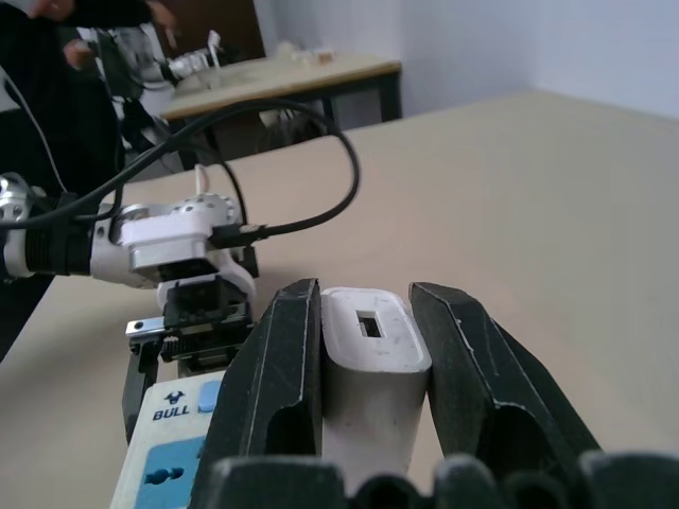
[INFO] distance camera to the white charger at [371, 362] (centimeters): 8.0
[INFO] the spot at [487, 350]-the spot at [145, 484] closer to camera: spot at [487, 350]
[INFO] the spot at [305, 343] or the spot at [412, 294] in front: spot at [305, 343]
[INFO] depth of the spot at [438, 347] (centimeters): 7.9
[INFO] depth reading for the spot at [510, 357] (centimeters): 6.6
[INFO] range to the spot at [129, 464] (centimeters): 17.4
